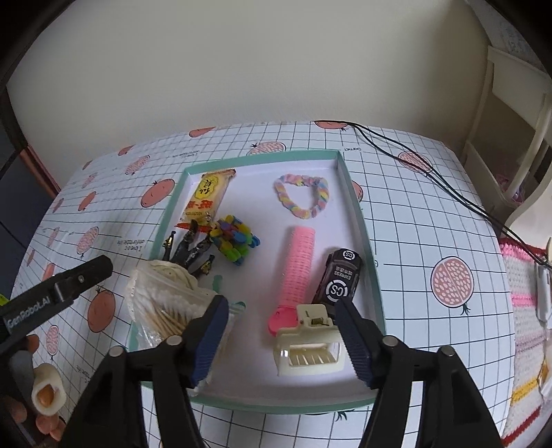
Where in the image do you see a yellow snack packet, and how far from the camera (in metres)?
(207, 195), 0.246 metres

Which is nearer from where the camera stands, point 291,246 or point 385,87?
point 291,246

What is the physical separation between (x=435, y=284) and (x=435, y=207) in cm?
11.8

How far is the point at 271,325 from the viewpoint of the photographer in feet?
0.509

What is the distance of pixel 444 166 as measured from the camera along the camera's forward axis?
27.8 cm

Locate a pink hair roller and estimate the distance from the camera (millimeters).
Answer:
[297, 268], 183 millimeters

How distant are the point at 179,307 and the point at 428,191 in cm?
33.9

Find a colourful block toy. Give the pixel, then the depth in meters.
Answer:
[235,243], 0.205 meters

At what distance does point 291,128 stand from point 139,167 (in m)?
0.350

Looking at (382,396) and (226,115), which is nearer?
(382,396)

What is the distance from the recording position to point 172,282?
15.1 centimetres

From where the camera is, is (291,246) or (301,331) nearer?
(301,331)

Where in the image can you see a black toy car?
[339,278]

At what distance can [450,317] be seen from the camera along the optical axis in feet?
0.517

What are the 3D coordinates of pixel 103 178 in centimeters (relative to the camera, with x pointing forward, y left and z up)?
(41.0, 48.0, 17.7)

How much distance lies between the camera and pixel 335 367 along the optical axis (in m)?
0.134

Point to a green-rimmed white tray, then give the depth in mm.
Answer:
(358, 221), 211 mm

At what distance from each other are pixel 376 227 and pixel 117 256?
14.25 inches

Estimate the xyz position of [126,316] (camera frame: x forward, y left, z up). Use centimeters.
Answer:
(20.0, 18.8, -9.1)

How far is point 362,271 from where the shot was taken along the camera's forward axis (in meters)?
0.194

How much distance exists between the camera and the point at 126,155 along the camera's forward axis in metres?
0.450

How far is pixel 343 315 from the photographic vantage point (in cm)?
9.7
